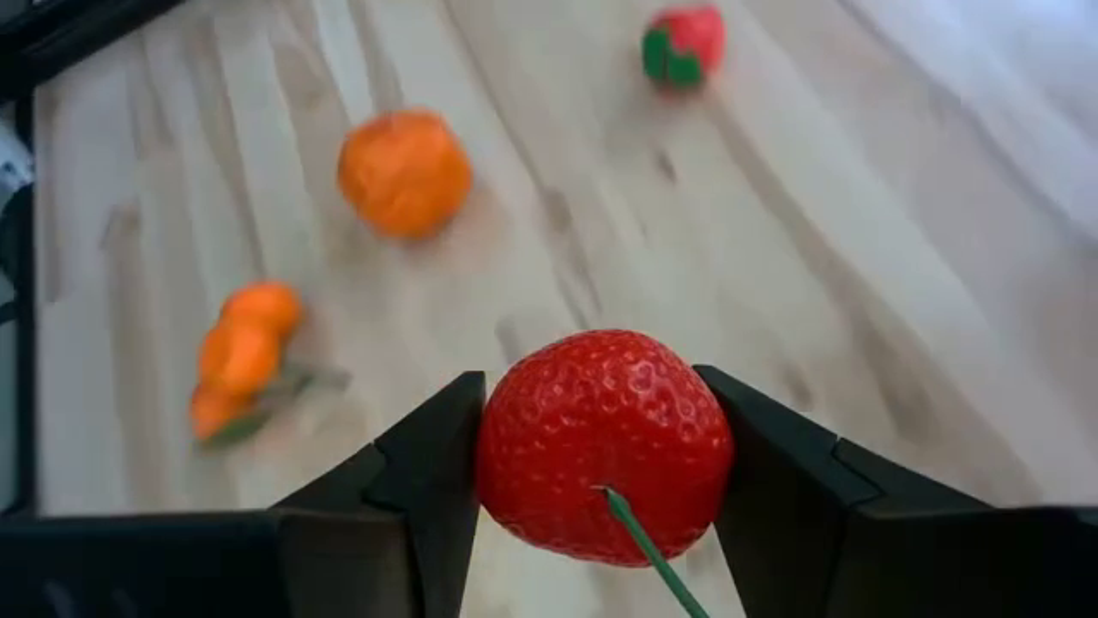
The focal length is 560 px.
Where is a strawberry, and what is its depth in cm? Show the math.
Pixel: (604, 414)
Edge pixels: (485, 415), (726, 475)
Size in pixels = sqrt((726 - 485)**2 + (475 - 415)**2) = 248 px
Physical size ~ 3.8 cm
Distance = focal length * physical size / size in pixels = 560 * 3.8 / 248 = 8.6 cm
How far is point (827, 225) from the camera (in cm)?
29.0
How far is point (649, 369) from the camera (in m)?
0.084
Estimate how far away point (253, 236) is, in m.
0.384
